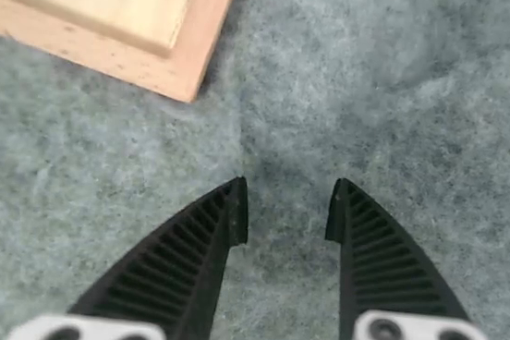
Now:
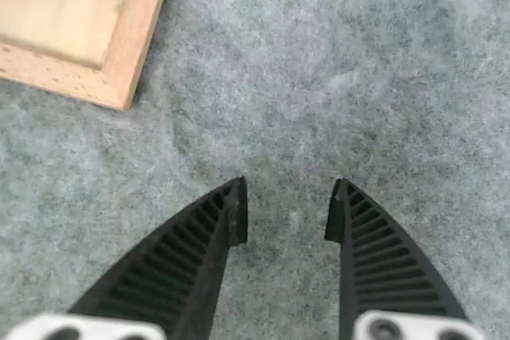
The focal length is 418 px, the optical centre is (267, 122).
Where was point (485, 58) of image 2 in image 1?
out of view
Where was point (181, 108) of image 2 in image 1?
[250, 102]
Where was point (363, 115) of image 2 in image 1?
[451, 125]
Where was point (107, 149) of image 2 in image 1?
[170, 141]
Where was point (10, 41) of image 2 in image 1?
[74, 16]
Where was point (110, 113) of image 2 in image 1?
[175, 104]
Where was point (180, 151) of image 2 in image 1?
[245, 149]
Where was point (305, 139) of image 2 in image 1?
[381, 147]
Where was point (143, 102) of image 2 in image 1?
[211, 93]
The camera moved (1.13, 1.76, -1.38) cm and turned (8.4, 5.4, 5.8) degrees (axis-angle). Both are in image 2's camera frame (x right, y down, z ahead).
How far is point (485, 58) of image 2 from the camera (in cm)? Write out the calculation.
Same point in image 1: out of view, so can't triangulate
Depth ≈ 15.8 cm
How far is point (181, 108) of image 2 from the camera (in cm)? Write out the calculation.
Same point in image 1: (250, 102)
Lens distortion: small
Without the rotation = (250, 102) rotated by (-8.4, -5.4, -5.8) degrees = (211, 167)
Shift in y = 167 - 108 = 59 px
Pixels from centre = 167 - 122 = 45 px
Depth = (focal length × move down - pixels from centre × move ahead) / shift = (418 × 1.76 - 45 × (-1.38)) / 59 = (735.68 - (-62.1)) / 59 = 797.78 / 59 = 13.5 cm
